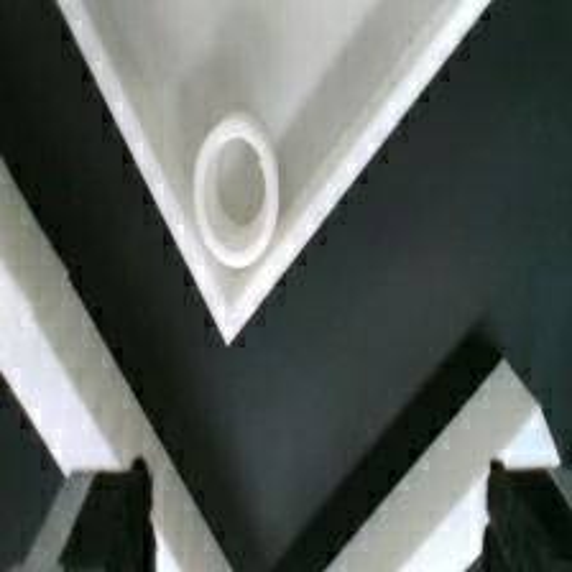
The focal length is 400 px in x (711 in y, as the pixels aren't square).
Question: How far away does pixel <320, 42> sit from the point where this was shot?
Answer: 17.6 cm

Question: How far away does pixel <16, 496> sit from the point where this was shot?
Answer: 20.8 cm

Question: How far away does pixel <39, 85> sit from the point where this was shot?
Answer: 17.4 cm

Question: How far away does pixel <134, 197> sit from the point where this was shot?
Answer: 18.4 cm

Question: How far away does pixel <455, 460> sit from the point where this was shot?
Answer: 19.6 cm

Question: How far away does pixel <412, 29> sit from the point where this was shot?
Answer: 17.7 cm

